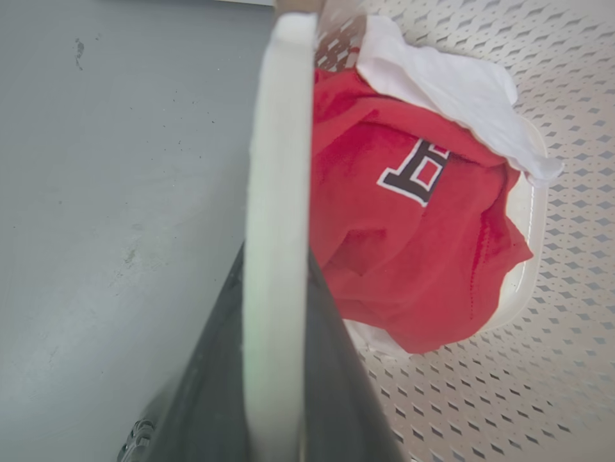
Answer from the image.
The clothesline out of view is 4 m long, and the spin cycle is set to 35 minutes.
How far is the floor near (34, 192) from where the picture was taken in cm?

I'd say 38.4 centimeters.

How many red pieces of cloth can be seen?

There is one red piece of cloth.

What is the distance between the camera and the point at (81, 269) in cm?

40.2 centimeters or so.

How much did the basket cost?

Can't tell from the photo

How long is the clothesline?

4 m

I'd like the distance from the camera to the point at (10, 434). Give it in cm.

The camera is 37.8 centimeters from the point at (10, 434).

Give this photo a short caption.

Red and white cloth in a basket

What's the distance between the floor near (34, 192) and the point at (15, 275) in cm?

I'd say 11.4 centimeters.

